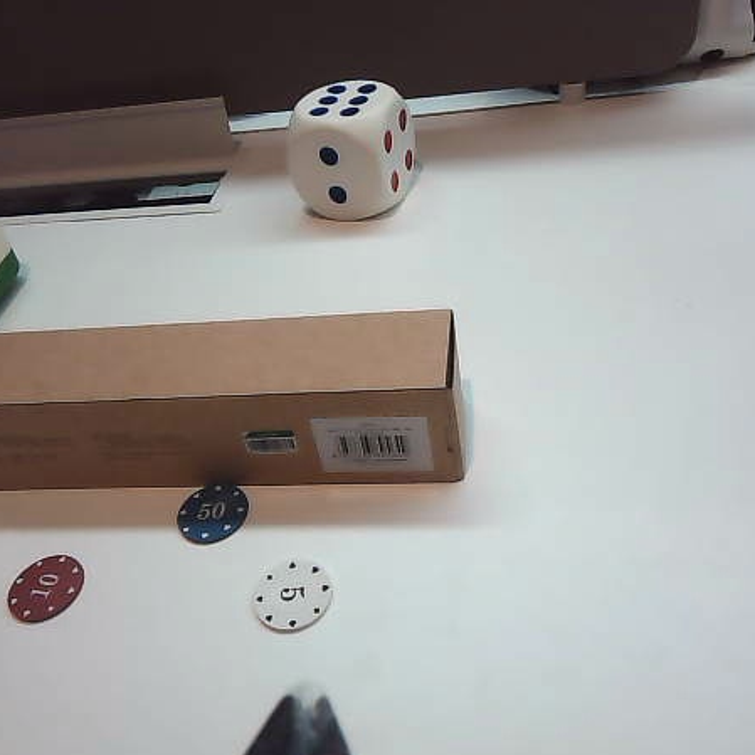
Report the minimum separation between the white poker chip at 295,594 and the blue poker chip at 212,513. approx. 1.5 inches
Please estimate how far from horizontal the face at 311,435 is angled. approx. 87°
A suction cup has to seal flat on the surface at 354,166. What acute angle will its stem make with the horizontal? approx. 0°
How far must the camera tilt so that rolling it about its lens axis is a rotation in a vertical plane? approx. 41°
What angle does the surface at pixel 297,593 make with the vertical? approx. 89°
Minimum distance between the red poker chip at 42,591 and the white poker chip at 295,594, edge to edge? approx. 3.7 inches
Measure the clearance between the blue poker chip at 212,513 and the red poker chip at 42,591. approx. 2.0 inches
